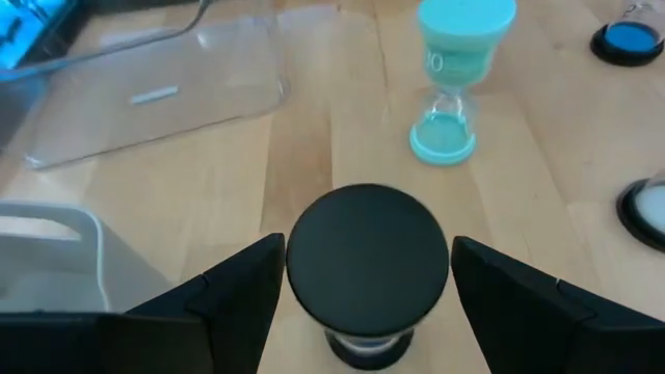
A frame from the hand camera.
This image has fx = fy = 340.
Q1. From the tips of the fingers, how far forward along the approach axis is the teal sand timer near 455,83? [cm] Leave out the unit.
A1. 8.8

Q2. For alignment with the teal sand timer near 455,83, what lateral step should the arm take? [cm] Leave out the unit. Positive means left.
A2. -5.3

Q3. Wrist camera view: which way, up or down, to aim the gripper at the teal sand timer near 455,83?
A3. up

